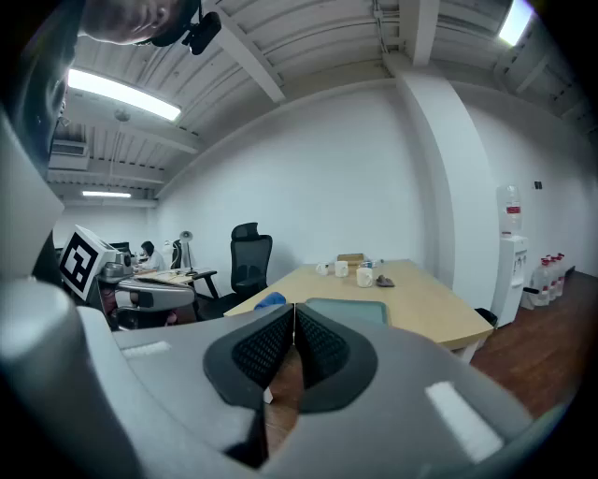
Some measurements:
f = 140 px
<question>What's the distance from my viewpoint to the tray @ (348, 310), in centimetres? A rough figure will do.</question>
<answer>53 centimetres or so.</answer>
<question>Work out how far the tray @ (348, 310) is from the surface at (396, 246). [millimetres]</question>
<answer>Best guess: 915 millimetres.</answer>
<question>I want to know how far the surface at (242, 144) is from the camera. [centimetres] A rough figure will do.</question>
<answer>That's 171 centimetres.</answer>
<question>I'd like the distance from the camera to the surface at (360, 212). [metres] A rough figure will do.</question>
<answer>About 1.22 metres.</answer>
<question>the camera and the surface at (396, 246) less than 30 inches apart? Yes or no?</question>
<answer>No</answer>
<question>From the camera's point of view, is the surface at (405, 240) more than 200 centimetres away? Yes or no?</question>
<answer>No</answer>
